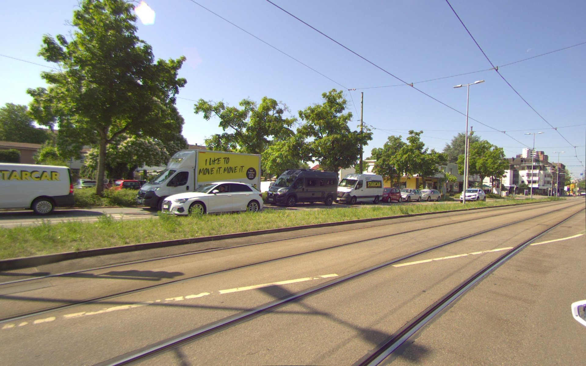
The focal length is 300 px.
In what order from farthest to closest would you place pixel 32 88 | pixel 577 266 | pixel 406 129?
pixel 406 129 > pixel 32 88 > pixel 577 266

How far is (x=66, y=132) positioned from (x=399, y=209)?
36.0 meters

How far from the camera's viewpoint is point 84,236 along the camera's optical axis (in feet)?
19.9

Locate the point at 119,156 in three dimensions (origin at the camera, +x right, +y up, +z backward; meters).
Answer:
(-18.71, 2.94, -32.04)

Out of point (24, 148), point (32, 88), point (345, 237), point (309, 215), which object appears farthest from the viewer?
point (24, 148)

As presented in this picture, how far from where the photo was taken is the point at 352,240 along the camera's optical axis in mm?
7851

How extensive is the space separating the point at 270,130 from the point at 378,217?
11.3 m

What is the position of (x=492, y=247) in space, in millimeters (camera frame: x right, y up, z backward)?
(4941, -1498, -7535)

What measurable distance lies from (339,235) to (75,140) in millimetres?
35876

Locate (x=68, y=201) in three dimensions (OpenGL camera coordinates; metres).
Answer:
(-9.27, -0.66, -12.31)

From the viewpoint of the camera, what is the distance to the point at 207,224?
8.22 metres

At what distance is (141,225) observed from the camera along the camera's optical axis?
7.46 metres

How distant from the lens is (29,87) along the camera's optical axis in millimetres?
13242

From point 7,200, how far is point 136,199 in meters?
4.63

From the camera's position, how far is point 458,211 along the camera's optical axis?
18.2 meters

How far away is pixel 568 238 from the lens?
897 centimetres

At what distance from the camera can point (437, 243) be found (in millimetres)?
7809

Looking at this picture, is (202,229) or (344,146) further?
(344,146)

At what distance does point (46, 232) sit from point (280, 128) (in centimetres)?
1591

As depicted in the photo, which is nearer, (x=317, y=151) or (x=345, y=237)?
(x=345, y=237)

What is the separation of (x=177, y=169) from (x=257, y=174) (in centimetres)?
482

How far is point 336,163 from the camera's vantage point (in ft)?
93.3
